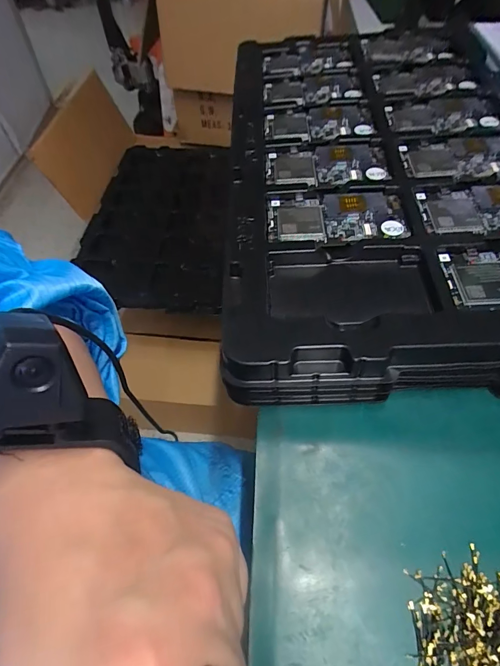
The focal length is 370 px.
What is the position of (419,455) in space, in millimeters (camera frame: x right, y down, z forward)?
(122, 88, 252)

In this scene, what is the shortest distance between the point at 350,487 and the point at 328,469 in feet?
0.062

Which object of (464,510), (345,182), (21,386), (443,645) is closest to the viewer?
(21,386)

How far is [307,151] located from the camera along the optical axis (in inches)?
16.55

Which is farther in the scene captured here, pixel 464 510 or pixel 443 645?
pixel 464 510

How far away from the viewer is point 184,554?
0.370ft

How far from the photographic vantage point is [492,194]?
0.349 m

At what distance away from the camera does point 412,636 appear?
0.194m

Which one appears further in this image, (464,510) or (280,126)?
(280,126)

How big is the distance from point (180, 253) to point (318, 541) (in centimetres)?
65.9

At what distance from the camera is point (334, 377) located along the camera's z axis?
263 millimetres

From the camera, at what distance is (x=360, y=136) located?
42.1 centimetres

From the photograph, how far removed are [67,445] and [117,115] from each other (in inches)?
42.68

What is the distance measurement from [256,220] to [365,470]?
0.235 metres

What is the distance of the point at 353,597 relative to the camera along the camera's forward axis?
8.14 inches

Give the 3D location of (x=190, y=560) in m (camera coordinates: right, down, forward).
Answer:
(-0.018, 0.071, 0.112)

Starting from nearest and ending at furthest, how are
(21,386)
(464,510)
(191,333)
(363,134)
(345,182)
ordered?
(21,386), (464,510), (345,182), (363,134), (191,333)

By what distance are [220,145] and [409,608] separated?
1.152 metres

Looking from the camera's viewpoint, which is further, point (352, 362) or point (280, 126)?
point (280, 126)

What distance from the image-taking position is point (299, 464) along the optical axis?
0.259m

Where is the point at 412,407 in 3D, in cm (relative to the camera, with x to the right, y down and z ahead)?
(12.5, 5.8, 27.3)

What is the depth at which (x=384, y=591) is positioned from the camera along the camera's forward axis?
208 millimetres
